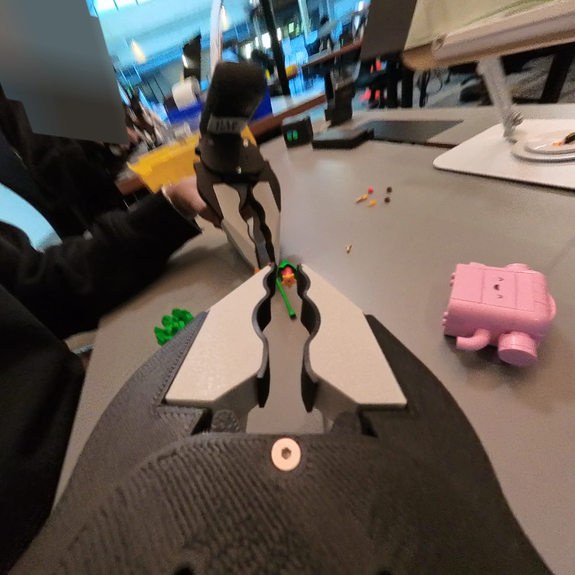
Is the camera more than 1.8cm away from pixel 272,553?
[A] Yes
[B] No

[A] Yes

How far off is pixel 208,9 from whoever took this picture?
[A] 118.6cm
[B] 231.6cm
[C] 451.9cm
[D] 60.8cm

[C] 451.9cm

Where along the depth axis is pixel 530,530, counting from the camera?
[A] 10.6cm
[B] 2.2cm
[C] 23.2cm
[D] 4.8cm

[A] 10.6cm

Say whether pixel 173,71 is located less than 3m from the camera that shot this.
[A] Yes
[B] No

[B] No

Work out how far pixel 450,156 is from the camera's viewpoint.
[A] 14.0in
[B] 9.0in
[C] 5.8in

[A] 14.0in

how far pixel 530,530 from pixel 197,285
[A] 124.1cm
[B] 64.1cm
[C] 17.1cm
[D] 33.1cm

[D] 33.1cm

